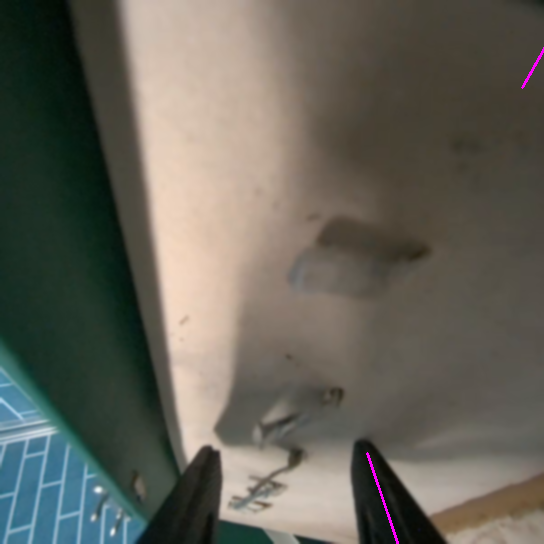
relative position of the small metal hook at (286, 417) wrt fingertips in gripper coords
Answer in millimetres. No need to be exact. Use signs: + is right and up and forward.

[2, 17, -1]

